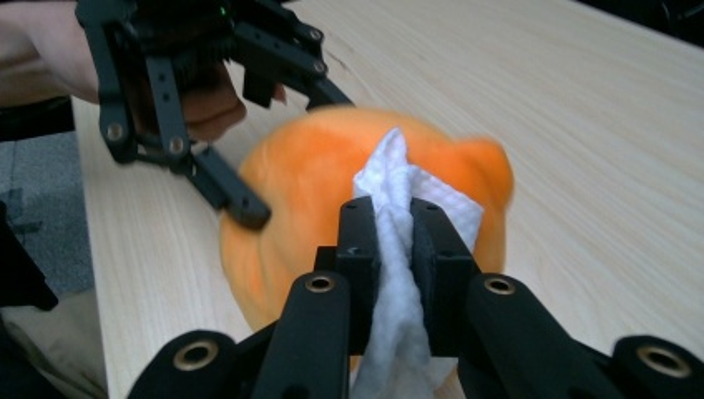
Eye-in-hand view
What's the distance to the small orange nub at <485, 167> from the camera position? Roughly 13.3 cm from the viewpoint.
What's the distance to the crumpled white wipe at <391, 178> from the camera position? Roughly 11.0 cm from the viewpoint.
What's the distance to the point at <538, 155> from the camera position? Roughly 28.7 cm from the viewpoint.
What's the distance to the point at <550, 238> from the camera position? Roughly 23.6 cm from the viewpoint.
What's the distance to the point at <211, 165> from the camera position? Roughly 14.5 cm from the viewpoint.
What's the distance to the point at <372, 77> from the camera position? Roughly 37.0 cm from the viewpoint.
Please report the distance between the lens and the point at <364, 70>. Close to 37.9 cm.
